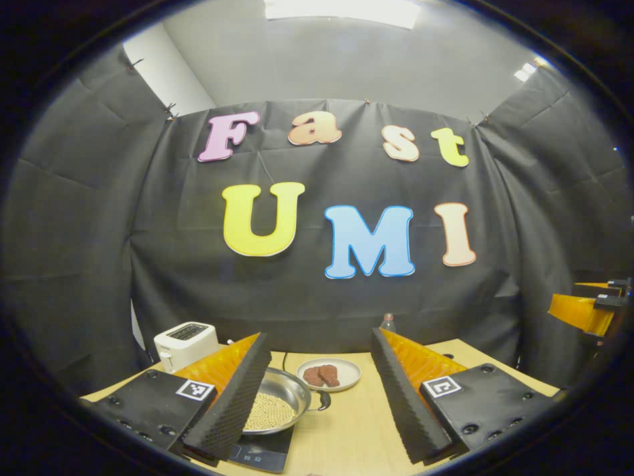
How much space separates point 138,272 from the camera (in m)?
0.765

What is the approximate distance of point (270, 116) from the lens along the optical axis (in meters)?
1.056

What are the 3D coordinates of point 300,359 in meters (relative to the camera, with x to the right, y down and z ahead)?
(-0.062, 0.544, 0.719)

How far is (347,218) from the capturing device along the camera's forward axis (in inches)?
35.05

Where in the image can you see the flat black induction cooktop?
(261, 453)

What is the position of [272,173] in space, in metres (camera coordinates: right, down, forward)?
(-0.204, -0.341, 0.939)

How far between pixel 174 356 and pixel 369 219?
92.9 cm

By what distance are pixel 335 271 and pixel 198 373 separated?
0.783 meters

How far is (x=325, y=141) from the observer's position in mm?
992

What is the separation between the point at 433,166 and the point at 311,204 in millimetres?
712

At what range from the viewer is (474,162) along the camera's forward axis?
3.151 feet

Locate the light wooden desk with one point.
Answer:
[348,430]

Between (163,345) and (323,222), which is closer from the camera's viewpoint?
(163,345)

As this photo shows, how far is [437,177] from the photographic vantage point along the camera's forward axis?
3.118 ft

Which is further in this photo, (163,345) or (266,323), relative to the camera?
(266,323)

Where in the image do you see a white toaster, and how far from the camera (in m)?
[186, 343], 0.469 m

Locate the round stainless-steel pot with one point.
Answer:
(276,403)

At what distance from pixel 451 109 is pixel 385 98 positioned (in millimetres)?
1018

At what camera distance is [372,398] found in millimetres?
432

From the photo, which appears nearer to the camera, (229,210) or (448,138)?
(229,210)

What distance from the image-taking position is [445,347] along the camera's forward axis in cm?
66.7
